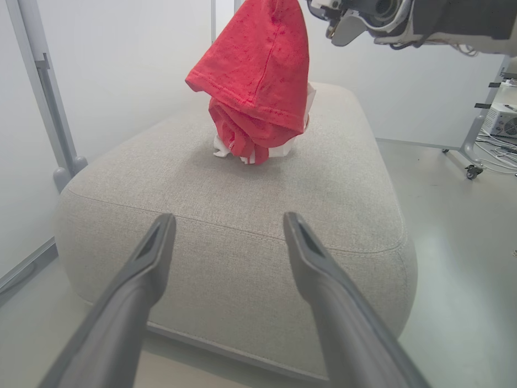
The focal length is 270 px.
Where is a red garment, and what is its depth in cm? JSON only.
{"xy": [249, 72], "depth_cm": 32.3}
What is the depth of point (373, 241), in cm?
32.4
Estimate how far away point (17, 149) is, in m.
0.581
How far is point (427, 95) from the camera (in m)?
1.221
